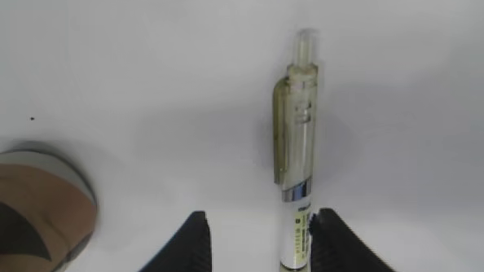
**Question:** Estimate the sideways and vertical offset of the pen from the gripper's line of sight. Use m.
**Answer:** right: 0.014, up: 0.031

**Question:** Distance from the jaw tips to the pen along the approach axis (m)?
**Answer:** 0.031

